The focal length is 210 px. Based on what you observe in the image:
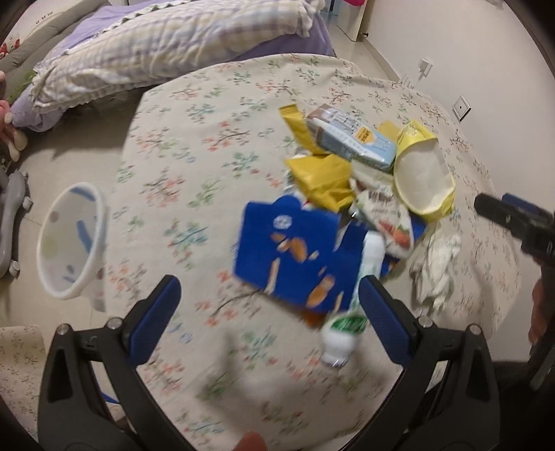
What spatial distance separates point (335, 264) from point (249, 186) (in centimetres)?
13.2

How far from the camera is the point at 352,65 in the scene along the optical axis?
0.359 metres

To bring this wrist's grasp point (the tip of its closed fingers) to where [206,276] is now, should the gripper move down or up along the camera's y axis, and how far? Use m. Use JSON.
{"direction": "down", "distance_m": 0.020}

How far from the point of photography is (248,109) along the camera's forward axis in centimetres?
28.2

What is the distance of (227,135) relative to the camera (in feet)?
0.858

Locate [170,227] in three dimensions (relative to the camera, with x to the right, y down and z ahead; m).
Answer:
(-0.103, 0.009, 0.207)

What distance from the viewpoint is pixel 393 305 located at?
7.6cm

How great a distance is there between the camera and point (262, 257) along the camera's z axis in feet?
0.558

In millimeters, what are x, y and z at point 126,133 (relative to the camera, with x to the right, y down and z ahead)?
(-582, -345, 682)

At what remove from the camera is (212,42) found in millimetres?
344

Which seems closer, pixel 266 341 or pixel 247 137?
pixel 266 341

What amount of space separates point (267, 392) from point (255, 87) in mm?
410

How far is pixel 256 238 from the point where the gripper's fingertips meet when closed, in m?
0.049

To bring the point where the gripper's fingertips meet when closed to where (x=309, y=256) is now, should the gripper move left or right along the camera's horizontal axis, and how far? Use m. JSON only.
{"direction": "right", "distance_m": 0.028}

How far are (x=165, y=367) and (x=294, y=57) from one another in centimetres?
50.7

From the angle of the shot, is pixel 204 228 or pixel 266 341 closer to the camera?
pixel 266 341

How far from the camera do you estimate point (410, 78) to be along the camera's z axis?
83.2cm

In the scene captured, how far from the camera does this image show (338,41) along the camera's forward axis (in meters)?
1.376

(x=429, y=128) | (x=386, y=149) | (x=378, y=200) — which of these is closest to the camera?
(x=378, y=200)

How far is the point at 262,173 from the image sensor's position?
0.784 ft

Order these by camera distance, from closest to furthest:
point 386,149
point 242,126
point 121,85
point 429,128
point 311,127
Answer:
point 386,149 → point 311,127 → point 242,126 → point 429,128 → point 121,85

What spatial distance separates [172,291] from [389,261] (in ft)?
0.593

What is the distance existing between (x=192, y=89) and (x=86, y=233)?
13.06 inches

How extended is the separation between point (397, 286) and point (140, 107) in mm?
479

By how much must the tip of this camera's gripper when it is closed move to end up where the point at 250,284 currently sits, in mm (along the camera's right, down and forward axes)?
(-17, 26, 57)

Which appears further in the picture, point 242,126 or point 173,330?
point 242,126

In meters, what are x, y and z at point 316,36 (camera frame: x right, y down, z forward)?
(0.109, -0.420, 0.353)
